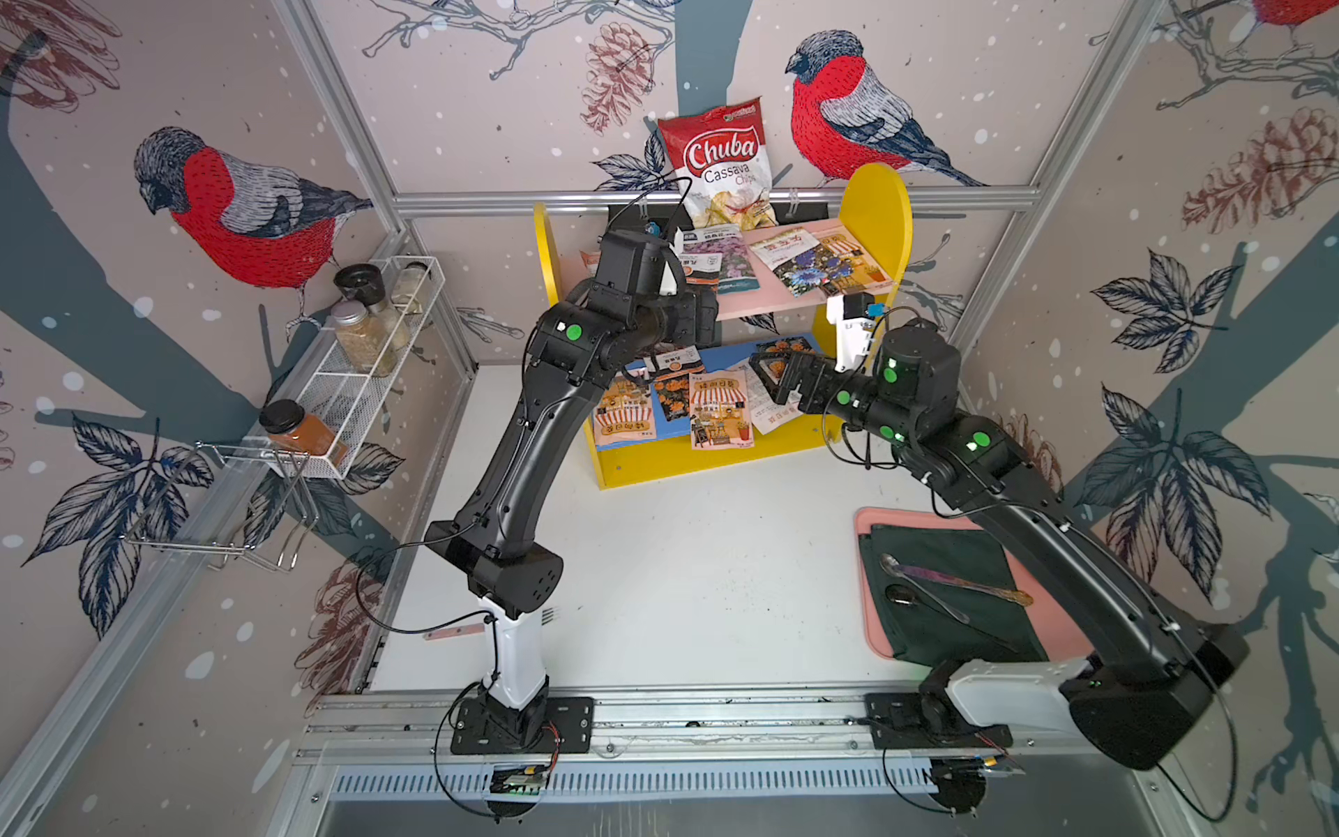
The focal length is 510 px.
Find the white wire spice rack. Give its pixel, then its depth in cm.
(316, 423), 64.0 cm
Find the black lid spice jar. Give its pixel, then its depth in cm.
(363, 283), 74.1 cm
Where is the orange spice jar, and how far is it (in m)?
(317, 438), 0.642 m
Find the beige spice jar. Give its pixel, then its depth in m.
(364, 346), 0.734 m
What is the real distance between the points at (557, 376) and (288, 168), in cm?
61.4
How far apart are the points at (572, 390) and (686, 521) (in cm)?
56.6
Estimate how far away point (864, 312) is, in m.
0.570
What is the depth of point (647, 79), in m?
0.830
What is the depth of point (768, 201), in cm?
89.2
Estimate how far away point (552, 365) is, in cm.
47.1
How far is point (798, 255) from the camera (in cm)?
81.0
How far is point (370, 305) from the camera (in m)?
0.760
